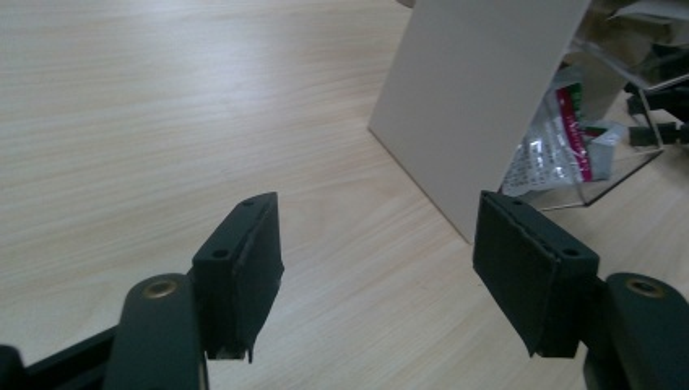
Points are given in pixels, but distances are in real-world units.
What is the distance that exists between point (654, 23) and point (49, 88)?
33.9 cm

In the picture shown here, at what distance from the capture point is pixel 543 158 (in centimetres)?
20.7

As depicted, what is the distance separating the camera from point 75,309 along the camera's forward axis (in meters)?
0.158

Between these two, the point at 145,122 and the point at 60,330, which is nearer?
the point at 60,330

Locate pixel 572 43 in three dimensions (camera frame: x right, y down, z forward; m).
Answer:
(0.112, -0.075, 0.171)

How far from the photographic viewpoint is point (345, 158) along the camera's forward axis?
0.266m

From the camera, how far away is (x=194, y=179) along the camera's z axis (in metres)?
0.218

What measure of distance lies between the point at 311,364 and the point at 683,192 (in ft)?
1.431

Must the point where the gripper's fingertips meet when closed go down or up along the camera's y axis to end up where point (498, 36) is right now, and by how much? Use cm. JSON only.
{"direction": "up", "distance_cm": 9.1}

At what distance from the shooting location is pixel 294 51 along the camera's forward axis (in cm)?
33.9

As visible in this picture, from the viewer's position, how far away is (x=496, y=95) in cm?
19.4

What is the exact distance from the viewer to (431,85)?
0.229 metres

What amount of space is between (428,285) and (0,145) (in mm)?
259

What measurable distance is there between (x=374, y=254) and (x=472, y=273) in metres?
0.068

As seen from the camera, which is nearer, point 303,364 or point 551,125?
point 303,364

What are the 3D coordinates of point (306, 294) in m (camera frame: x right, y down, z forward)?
(-0.021, 0.054, 0.192)

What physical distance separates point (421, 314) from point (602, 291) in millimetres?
148

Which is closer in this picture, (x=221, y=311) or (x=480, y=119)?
(x=221, y=311)

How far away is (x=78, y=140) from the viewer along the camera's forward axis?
0.699 feet

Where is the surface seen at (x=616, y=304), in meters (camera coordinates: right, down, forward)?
(0.045, 0.018, 0.058)

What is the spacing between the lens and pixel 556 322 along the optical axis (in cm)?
6.9

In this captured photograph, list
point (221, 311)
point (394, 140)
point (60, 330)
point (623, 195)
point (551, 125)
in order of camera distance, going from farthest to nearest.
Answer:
1. point (623, 195)
2. point (394, 140)
3. point (551, 125)
4. point (60, 330)
5. point (221, 311)

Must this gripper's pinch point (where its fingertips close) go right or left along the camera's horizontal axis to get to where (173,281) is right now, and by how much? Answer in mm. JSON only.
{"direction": "left", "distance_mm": 43}

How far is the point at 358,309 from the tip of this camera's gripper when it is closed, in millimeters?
98

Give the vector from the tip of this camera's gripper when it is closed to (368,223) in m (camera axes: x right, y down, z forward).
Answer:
(0.006, 0.011, 0.120)

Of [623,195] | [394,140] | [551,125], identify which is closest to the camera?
[551,125]
